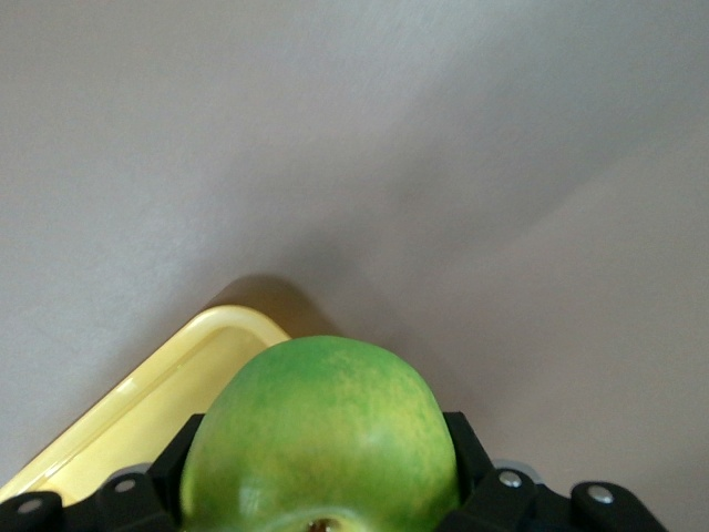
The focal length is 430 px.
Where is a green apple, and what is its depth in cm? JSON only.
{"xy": [326, 437], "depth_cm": 10.6}
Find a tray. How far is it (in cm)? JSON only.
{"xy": [126, 429], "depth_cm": 31.1}
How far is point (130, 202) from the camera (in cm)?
27.3
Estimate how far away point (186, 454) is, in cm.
12.4
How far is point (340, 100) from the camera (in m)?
0.25
